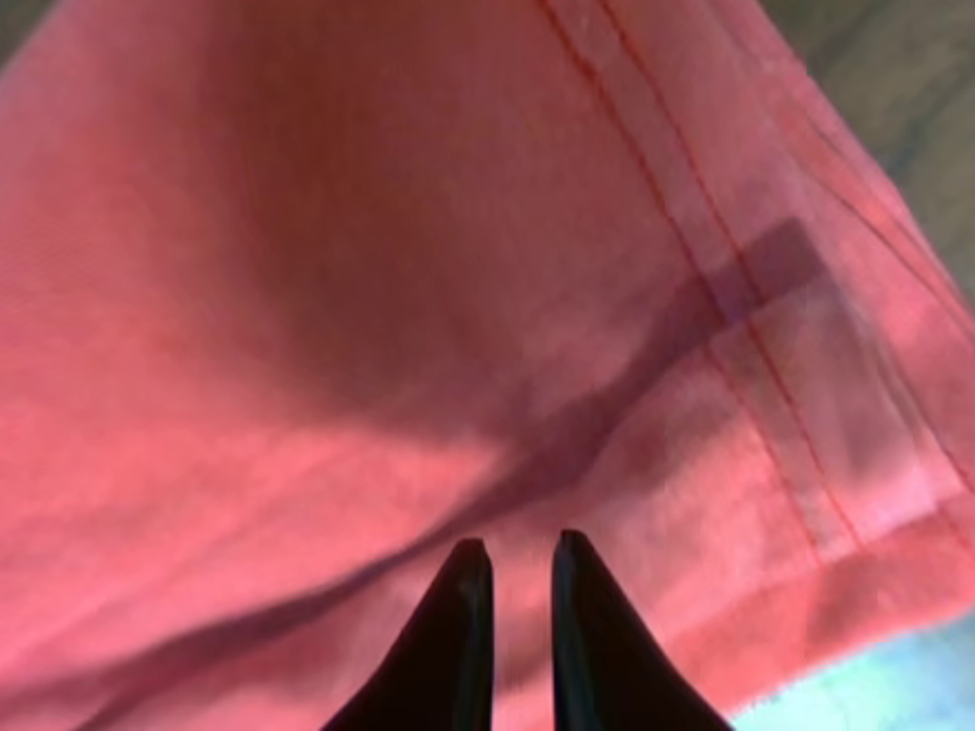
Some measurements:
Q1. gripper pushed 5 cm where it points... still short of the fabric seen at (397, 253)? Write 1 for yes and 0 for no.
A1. 0

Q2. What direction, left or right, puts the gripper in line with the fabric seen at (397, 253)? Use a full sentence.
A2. To reach the fabric seen at (397, 253), the hand has to go left.

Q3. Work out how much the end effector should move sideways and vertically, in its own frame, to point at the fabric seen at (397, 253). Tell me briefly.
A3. It's 1.8 cm to the left and 3.6 cm up.

